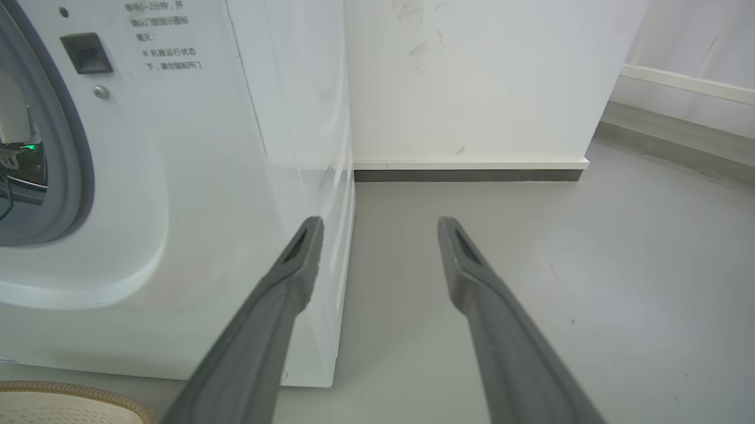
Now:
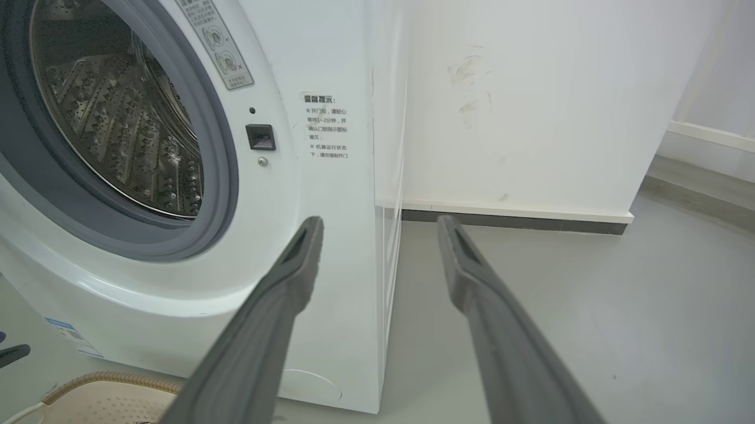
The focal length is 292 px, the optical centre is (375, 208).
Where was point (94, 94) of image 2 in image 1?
out of view
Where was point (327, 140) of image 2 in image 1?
[164, 41]
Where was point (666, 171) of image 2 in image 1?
[619, 116]
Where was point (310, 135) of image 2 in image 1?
[137, 35]
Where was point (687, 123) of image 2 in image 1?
[640, 66]
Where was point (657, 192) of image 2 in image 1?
[610, 138]
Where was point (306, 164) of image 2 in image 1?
[146, 83]
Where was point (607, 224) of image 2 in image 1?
[564, 171]
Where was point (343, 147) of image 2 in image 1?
[191, 51]
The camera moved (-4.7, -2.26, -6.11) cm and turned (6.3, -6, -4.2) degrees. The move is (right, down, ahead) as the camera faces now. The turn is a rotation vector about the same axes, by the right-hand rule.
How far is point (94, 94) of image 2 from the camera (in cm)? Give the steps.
Match in image 1: out of view, so can't triangulate
Depth by eye ≈ 48.5 cm
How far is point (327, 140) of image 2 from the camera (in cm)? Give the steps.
Match in image 1: (164, 41)
Lens distortion: small
With the camera's turn undone = (164, 41) rotated by (-6.3, 6, 4.2) degrees = (227, 78)
Shift in x = 227 − 327 = -100 px
Pixels from centre = 227 − 375 = -148 px
Depth = (focal length × move right − pixels from centre × move ahead) ÷ shift = (292 × (-4.7) − (-148) × (-6.11)) ÷ (-100) = (-1372.4 − 904.28) ÷ (-100) = -2276.68 ÷ (-100) = 22.8 cm
